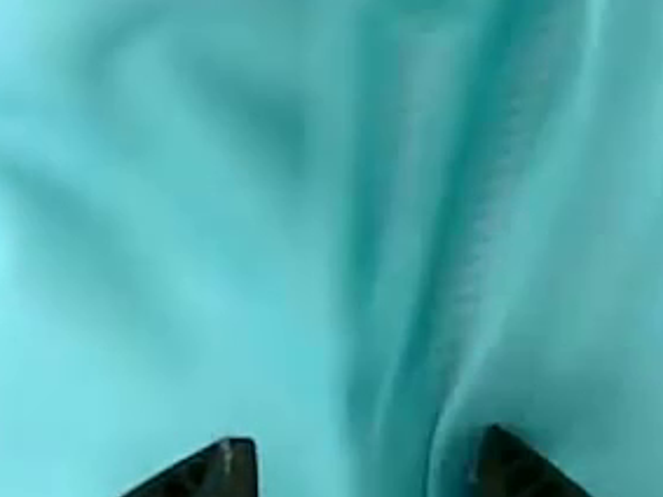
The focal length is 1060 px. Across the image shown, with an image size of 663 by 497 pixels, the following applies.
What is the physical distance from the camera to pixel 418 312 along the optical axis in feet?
0.45

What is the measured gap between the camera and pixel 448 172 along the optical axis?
136mm

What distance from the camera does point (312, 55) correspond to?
0.14 metres

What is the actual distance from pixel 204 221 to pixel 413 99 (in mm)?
32

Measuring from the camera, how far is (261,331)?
0.468 feet

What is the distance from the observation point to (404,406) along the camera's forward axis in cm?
14.0

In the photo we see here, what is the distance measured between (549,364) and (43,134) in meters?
0.07

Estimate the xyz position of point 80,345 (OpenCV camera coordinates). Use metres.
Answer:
(-0.035, 0.013, 0.146)

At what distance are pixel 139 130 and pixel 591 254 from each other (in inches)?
2.40

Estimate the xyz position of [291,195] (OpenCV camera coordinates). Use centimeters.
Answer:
(-0.5, -0.7, 14.0)

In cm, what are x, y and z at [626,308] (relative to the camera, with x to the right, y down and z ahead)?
(3.7, 0.8, 13.6)

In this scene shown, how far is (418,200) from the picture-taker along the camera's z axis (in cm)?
13.7

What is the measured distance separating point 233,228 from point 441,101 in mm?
32

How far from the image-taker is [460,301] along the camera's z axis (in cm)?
13.6

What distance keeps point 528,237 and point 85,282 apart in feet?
0.20

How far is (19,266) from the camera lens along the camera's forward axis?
0.14 metres

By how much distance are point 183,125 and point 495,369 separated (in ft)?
0.17

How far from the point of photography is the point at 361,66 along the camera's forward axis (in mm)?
138
